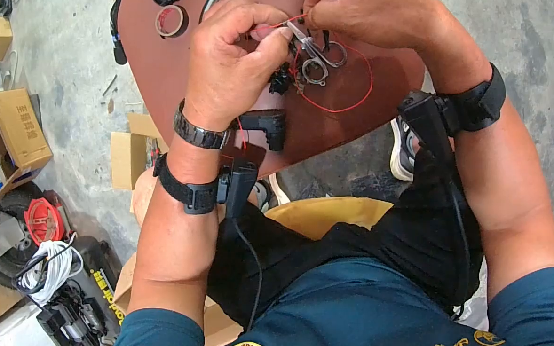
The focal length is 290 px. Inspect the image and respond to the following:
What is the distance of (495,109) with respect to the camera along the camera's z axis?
179 mm

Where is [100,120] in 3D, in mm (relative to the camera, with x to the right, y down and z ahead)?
(-669, -184, 934)

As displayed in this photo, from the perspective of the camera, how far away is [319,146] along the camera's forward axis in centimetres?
36.5

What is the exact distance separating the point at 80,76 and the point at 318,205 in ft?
3.306

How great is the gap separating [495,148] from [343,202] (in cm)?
40.5

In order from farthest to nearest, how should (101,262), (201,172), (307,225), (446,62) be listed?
1. (101,262)
2. (307,225)
3. (201,172)
4. (446,62)

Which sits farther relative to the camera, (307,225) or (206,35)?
(307,225)

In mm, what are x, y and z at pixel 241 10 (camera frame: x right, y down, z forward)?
(-29, -134, 211)

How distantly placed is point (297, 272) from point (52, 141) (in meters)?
1.253

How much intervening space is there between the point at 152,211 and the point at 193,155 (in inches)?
3.51

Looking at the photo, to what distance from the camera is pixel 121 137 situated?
0.801 m

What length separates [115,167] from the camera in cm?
83.0

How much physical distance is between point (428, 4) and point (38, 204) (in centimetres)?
157.9

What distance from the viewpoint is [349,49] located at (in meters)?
0.314

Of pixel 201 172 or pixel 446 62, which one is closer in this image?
pixel 446 62

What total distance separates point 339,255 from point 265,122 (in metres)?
0.247

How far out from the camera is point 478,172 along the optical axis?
225mm

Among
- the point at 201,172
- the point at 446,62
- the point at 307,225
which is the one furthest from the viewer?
the point at 307,225

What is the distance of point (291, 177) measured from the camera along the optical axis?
85.6 centimetres

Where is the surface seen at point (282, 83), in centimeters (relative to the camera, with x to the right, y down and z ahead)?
(0.7, -10.7, 33.5)

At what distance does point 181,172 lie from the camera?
0.272 m

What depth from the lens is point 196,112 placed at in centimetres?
24.9
